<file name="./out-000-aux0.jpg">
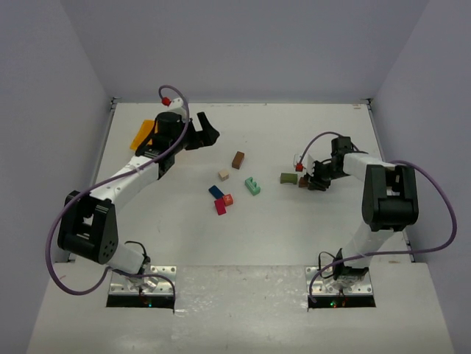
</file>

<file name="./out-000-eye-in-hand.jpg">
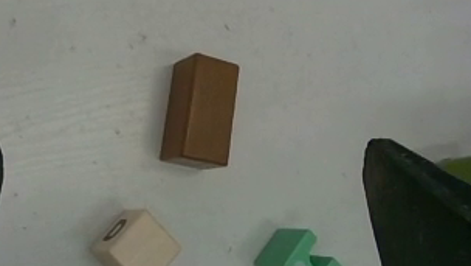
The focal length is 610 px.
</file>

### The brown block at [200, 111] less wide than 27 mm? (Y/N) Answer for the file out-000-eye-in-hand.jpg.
N

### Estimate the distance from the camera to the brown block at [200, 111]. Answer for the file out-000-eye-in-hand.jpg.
approx. 341 mm

